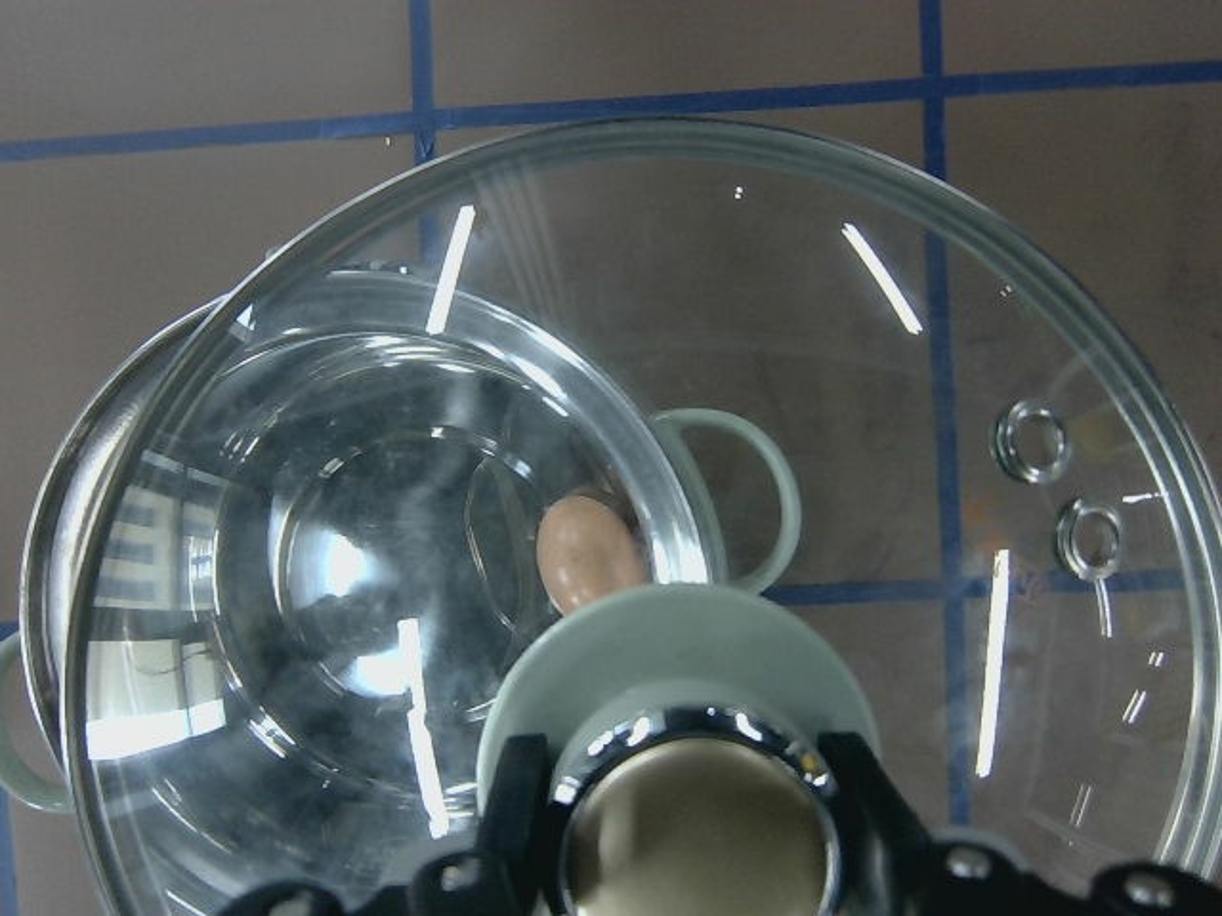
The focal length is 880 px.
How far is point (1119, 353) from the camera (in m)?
0.193
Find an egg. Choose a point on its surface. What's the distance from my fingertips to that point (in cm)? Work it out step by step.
Where the fingertips would meet: at (682, 783), depth: about 16.0 cm
Egg: at (587, 554), depth: about 28.8 cm
Ahead = object depth - fingertip depth = 28.8 - 16.0 = 12.8 cm
Right of the fingertips: about -2.2 cm
Down from the fingertips: about -2.7 cm
Distance = sqrt(ahead^2 + right^2 + down^2) = sqrt(12.8^2 + (-2.2)^2 + (-2.7)^2) = 13.3 cm
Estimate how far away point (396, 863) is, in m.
0.231
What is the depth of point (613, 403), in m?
0.270
